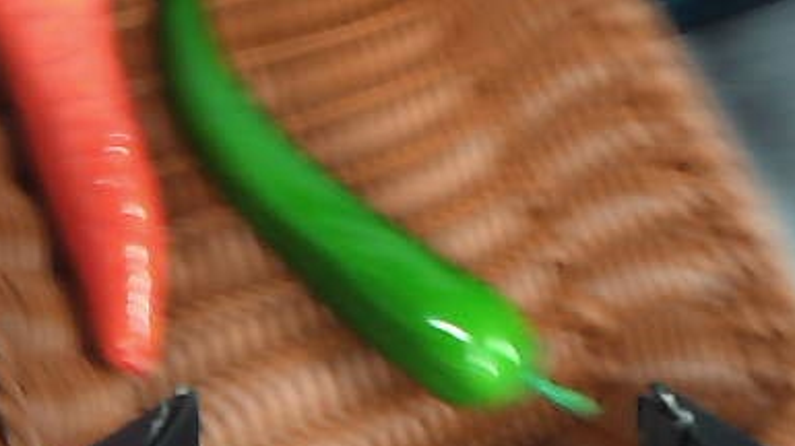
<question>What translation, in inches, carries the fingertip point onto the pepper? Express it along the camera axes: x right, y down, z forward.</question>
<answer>(-0.8, -1.0, 4.2)</answer>
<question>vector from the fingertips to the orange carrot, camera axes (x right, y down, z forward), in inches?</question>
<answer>(-3.6, -2.5, 3.9)</answer>
